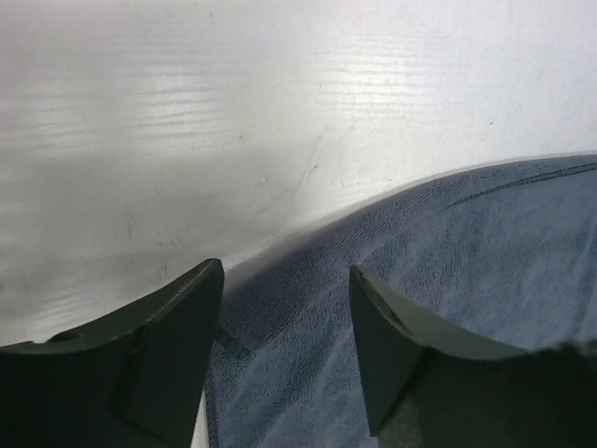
1. Depth reading at point column 196, row 331? Use cm. Spell it out.
twelve centimetres
2. nearer the camera? point column 215, row 154 or point column 20, row 399
point column 20, row 399
3. How much distance lies between point column 196, row 331 and point column 386, row 293, point to point? Use cm. Spell it out.
six centimetres
4. Which one's further back, point column 386, row 293 or point column 289, row 431?
point column 289, row 431
